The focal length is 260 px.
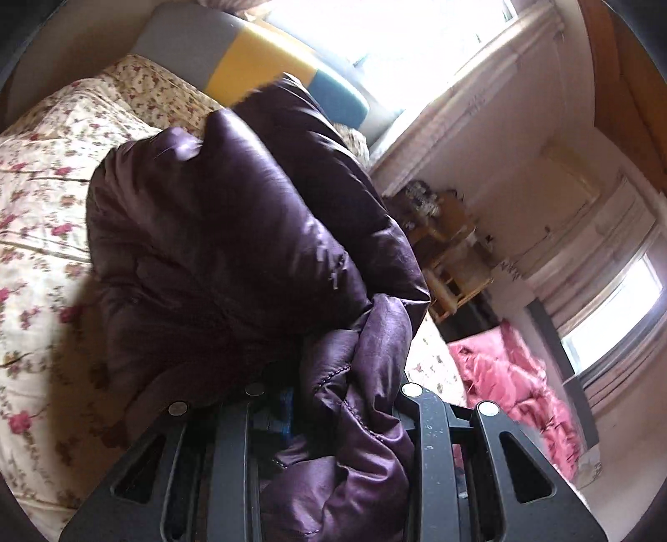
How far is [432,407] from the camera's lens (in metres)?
0.07

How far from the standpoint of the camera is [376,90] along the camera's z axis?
4.004ft

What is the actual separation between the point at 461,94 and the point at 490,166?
1081 millimetres

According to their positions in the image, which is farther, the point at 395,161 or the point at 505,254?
the point at 505,254

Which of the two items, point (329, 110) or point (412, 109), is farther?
point (412, 109)

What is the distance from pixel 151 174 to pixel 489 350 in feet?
4.80

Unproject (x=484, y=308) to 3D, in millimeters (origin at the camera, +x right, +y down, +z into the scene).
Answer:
(1585, 315, 2354)

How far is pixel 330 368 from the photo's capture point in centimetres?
8.4

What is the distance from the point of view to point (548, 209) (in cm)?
187.3

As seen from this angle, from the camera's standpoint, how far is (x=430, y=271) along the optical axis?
1.72 m

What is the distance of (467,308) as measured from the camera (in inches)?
85.85

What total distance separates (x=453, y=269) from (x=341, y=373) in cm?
202.8

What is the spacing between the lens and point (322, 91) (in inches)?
35.51

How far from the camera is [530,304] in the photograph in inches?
79.84

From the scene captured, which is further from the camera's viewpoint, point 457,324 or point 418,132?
point 457,324

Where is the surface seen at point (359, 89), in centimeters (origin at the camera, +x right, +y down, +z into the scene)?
(14.7, -107.7, 117.4)

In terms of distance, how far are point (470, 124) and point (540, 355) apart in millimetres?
2176
